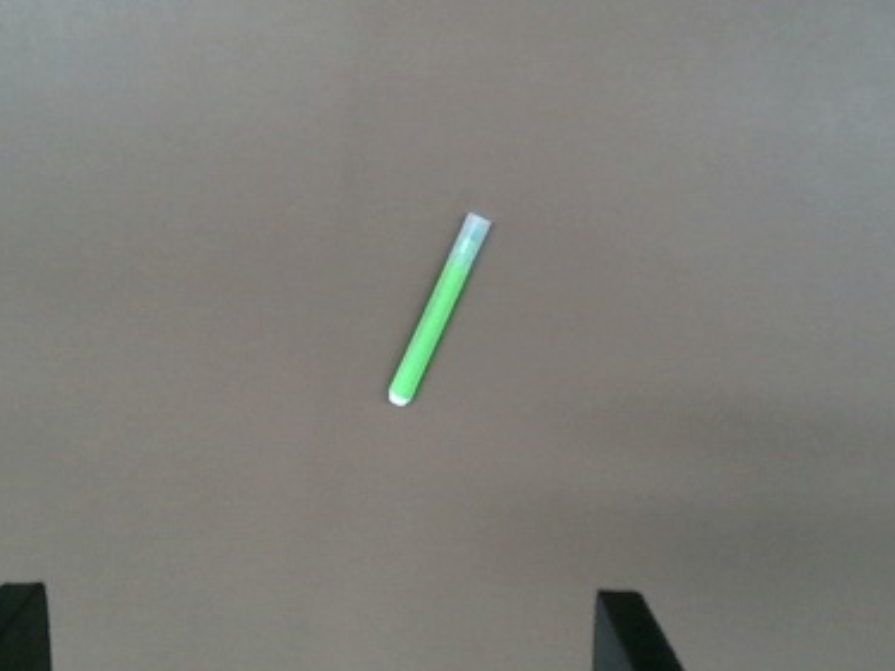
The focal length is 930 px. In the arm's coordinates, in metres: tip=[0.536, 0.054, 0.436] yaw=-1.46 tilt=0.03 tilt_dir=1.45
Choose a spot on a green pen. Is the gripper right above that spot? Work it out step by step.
Green pen: at (459, 268)
Where the gripper would land: (391, 292)
Gap right in the image ≈ 0.044 m
Gap up in the image ≈ 0.016 m
Image right, in the arm's axes = (cos(yaw), sin(yaw)) = (cos(-1.46), sin(-1.46)) = (0.111, -0.994)
Image up, in the arm's axes = (-sin(yaw), cos(yaw)) = (0.994, 0.111)
Move = gap right × image right + gap up × image up = 0.044 × (0.111, -0.994) + 0.016 × (0.994, 0.111) = (0.021, -0.042) m
Target = tip + move = (0.536, 0.054) + (0.021, -0.042) = (0.557, 0.012) m
Length of the move = √(0.021² + (-0.042)²) = 0.047 m
Lined up (within 0.02 m)? 0.047 ≥ 0.02, so no
